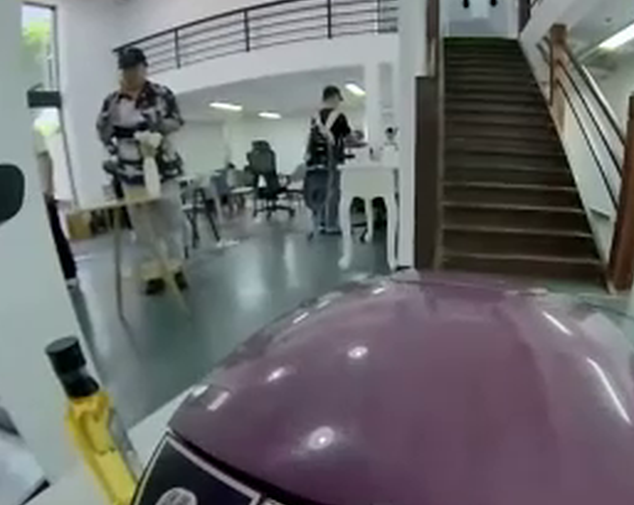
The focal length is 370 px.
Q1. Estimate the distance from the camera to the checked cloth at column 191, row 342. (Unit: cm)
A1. I can't spot any checked cloth.

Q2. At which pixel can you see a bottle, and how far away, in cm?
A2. column 85, row 420, 30.9 centimeters

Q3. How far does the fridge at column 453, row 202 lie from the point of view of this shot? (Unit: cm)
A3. This image doesn't seem to have a fridge in it.

